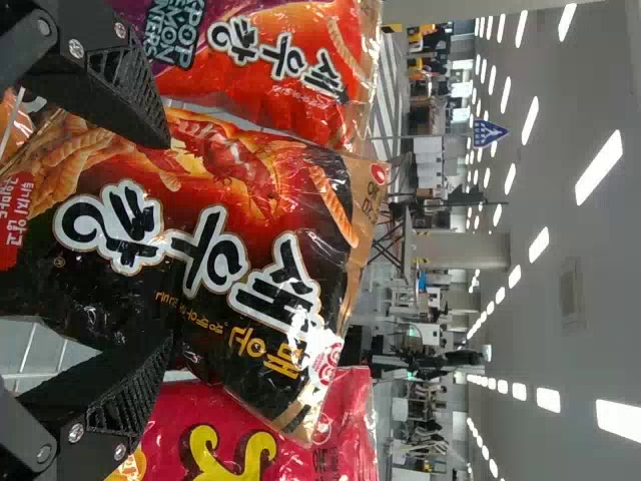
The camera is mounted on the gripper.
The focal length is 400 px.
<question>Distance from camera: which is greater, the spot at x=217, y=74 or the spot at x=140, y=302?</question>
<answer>The spot at x=217, y=74, by depth.</answer>
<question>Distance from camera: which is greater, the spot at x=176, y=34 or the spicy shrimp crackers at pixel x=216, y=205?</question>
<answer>The spot at x=176, y=34, by depth.</answer>
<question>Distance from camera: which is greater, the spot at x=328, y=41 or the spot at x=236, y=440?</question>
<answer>The spot at x=328, y=41, by depth.</answer>
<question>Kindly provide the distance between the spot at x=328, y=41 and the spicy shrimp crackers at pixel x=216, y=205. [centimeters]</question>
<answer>14.8cm</answer>
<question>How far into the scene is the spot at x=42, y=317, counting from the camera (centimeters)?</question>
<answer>18.2cm from the camera.</answer>
